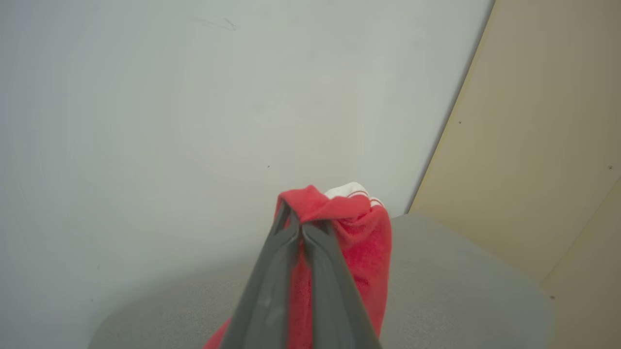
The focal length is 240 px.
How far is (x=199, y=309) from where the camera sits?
0.386 meters

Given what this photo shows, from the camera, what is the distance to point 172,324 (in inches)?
14.01

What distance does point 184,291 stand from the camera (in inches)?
16.07

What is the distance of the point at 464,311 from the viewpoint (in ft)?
1.524
